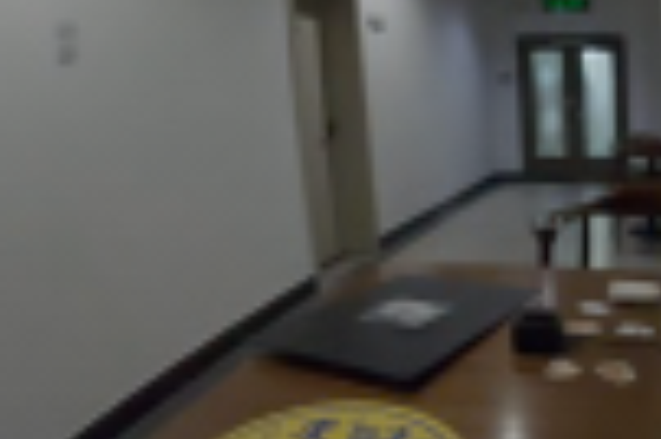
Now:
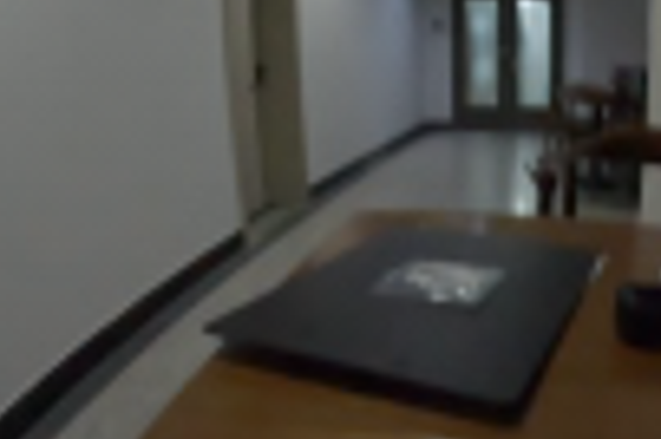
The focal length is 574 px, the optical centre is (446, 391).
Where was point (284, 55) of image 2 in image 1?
[353, 112]
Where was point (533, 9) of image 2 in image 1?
[597, 61]
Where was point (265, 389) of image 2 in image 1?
[277, 374]
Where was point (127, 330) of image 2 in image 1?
[205, 362]
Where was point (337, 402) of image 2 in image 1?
[316, 381]
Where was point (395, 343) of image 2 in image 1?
[358, 349]
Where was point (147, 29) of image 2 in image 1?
[221, 90]
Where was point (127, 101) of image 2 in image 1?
[205, 156]
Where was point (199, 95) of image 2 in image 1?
[272, 151]
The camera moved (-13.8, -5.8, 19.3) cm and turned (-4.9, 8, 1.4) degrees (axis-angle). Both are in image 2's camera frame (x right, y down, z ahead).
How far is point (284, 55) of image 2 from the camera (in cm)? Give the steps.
Same point in image 1: (353, 112)
Lens distortion: too large to triangulate
Depth by eye ≈ 309.0 cm
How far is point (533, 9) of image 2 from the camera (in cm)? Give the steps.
Same point in image 1: (597, 61)
Lens distortion: too large to triangulate
Depth by eye ≈ 557.1 cm
